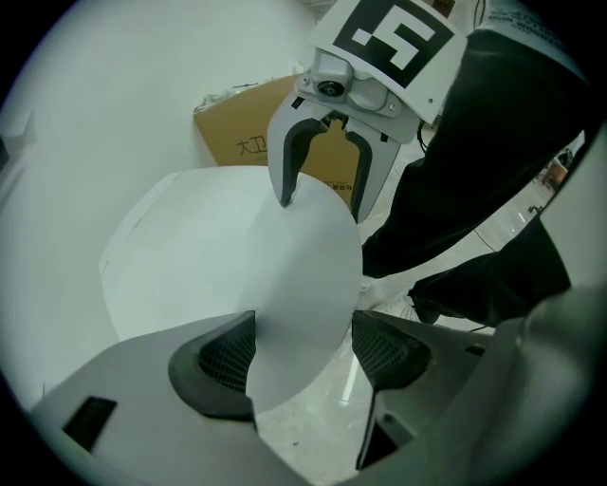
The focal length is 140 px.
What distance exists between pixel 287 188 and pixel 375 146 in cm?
9.1

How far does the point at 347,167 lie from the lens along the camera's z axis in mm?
554

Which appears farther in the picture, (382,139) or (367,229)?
(367,229)

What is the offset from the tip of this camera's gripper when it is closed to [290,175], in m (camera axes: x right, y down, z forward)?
(-0.022, -0.122, 0.028)

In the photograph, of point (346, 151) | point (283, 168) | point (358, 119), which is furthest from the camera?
point (346, 151)

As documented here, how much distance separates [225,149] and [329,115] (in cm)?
76.2

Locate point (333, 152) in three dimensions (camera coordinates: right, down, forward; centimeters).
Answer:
(11.6, -35.8, 51.4)

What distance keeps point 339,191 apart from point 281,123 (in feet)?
1.988

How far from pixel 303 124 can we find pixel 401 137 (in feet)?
0.270

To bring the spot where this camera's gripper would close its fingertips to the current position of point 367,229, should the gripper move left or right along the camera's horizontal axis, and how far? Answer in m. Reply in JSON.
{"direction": "right", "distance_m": 0.334}

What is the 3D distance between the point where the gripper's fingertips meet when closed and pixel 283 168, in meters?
0.132

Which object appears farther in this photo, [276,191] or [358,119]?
[276,191]

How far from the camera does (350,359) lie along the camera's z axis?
1.295ft

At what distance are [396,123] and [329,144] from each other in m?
0.499

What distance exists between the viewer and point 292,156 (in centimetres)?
13.0

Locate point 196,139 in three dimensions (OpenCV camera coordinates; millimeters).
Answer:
(-554, -531, 542)

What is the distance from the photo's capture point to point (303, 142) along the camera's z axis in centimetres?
13.7

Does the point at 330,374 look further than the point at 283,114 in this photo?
Yes

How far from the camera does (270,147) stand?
125mm

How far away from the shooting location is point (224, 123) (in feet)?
1.635

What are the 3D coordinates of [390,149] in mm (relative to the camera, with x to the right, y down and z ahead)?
(70, -75, 94)

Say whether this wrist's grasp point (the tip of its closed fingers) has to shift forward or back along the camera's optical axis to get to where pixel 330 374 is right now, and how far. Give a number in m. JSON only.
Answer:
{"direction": "forward", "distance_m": 0.272}

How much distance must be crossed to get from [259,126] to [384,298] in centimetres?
88.9

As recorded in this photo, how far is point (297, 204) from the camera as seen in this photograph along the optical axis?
0.173 m

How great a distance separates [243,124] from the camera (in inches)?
19.29

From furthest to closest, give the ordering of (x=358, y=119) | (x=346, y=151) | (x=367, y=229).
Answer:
(x=367, y=229)
(x=346, y=151)
(x=358, y=119)

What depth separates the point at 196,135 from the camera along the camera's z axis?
0.533m
